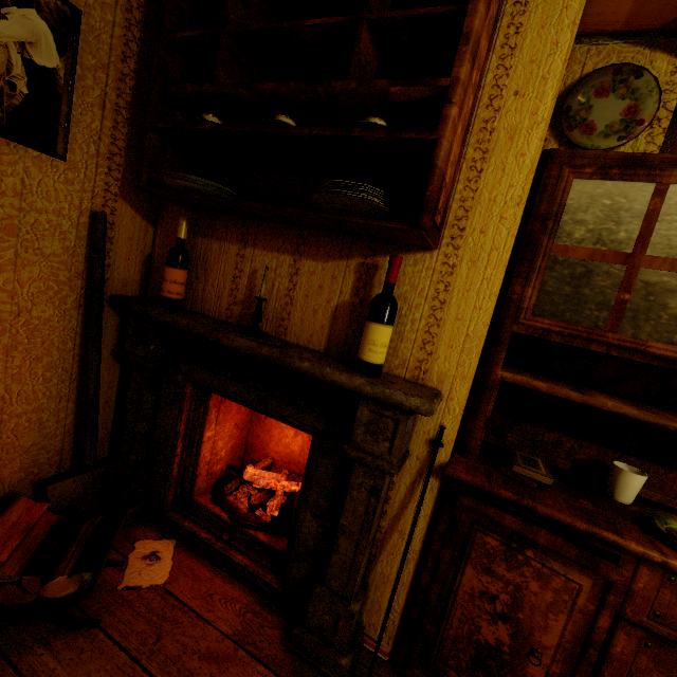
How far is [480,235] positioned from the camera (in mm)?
1274

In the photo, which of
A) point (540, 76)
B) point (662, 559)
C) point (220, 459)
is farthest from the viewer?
point (220, 459)

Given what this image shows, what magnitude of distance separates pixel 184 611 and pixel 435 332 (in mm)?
1637

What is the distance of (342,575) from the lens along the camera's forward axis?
1407 mm

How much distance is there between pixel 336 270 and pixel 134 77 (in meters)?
1.38

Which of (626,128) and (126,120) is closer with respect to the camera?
(626,128)

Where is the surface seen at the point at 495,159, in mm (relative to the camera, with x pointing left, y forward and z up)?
(-578, 1245, 660)

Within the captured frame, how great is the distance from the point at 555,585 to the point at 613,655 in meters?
0.28

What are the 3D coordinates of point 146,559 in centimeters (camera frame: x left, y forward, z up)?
(97, 170, -111)

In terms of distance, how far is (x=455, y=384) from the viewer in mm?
1332

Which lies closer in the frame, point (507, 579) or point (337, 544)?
point (507, 579)

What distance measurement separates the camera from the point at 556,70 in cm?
116

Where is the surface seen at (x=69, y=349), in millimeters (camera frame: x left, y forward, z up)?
(1353, 1701, -56)

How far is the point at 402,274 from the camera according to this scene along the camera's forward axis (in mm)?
1396

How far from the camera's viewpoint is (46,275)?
153cm

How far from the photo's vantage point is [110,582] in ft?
5.08

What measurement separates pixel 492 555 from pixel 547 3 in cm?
196

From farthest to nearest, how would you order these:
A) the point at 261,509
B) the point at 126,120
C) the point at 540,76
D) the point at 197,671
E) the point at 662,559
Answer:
the point at 261,509 → the point at 126,120 → the point at 197,671 → the point at 540,76 → the point at 662,559

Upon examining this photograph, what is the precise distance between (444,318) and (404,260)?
0.95 ft

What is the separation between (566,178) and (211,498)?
2.36 metres

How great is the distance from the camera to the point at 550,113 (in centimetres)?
118

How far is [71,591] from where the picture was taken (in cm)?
135

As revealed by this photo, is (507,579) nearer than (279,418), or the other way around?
(507,579)
